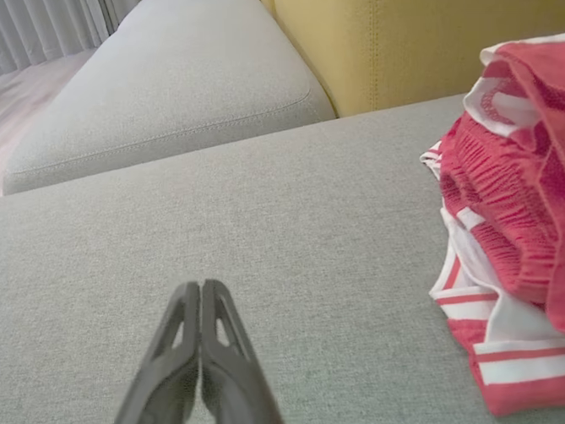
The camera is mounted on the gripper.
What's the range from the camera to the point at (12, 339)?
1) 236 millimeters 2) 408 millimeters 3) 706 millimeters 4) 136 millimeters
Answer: 1
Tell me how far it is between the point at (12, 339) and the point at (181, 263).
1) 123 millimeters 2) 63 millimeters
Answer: 1
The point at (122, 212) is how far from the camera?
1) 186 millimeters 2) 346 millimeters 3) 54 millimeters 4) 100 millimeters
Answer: 2
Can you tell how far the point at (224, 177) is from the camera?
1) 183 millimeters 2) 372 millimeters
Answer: 2
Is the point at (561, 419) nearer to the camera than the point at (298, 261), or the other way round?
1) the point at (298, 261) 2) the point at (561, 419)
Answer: 2
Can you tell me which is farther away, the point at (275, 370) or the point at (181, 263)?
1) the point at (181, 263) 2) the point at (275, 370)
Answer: 1
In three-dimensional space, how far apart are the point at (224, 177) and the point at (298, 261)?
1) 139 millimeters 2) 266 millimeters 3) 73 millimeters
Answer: 1
